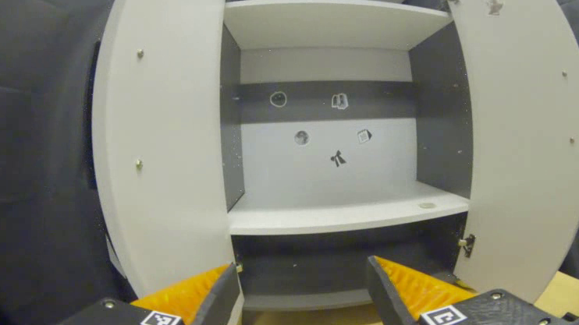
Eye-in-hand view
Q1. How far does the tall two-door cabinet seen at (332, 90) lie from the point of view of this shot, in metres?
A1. 0.659 metres.

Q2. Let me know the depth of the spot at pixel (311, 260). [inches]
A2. 24.2 inches.

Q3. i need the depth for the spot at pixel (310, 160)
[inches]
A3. 26.8 inches.

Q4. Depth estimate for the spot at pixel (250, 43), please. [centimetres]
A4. 58.8 centimetres.

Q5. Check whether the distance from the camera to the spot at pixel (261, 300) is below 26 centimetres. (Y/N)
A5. N.

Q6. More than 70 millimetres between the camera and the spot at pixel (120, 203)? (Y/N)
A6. Y.

